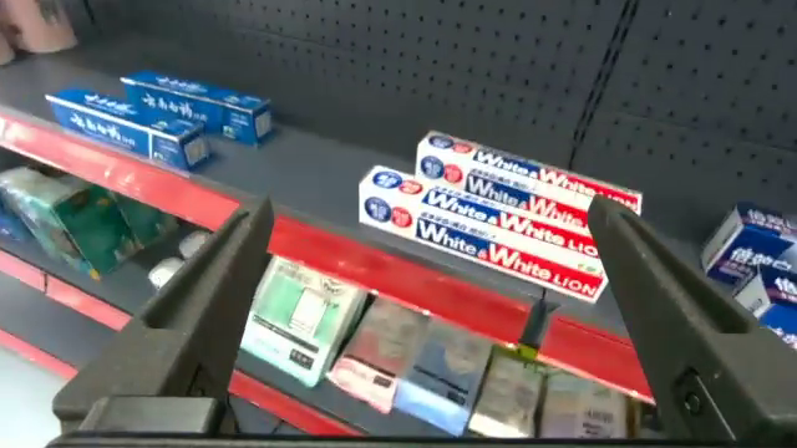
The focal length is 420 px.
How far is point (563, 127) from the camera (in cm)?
53.5
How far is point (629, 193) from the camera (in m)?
0.377
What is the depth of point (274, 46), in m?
0.663
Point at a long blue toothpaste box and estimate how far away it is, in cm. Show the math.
Position in the image: (438, 386)
Edge pixels: (414, 362), (477, 390)
Size in the image = sqrt((477 - 414)^2 + (390 - 362)^2) = 69 px
Actual size ≈ 11.0 cm
Distance from the camera = focal length * actual size / size in the image = 420 * 11.0 / 69 = 67.0 cm
